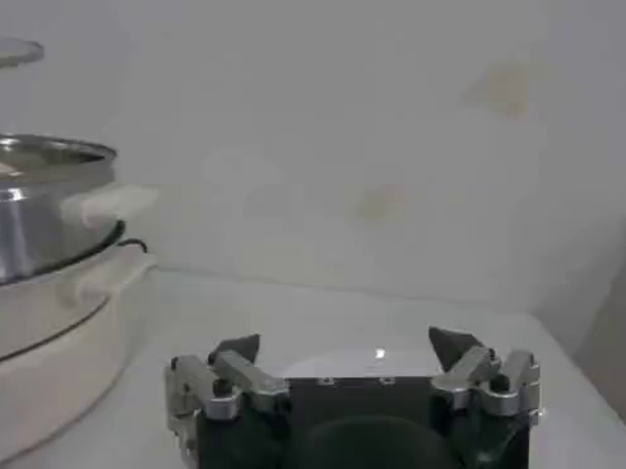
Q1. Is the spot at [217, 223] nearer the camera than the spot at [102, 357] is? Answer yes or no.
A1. No.

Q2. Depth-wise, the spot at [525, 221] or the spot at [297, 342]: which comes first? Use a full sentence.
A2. Between the spot at [525, 221] and the spot at [297, 342], the lens is nearest to the spot at [297, 342].

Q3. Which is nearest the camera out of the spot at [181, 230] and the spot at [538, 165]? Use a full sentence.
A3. In the depth comparison of the spot at [181, 230] and the spot at [538, 165], the closer one is the spot at [538, 165].

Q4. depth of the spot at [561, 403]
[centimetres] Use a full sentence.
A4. The spot at [561, 403] appears at a camera distance of 42.8 centimetres.

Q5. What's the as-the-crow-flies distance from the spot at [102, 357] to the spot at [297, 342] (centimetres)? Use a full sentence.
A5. The spot at [102, 357] and the spot at [297, 342] sit about 21.8 centimetres from each other.

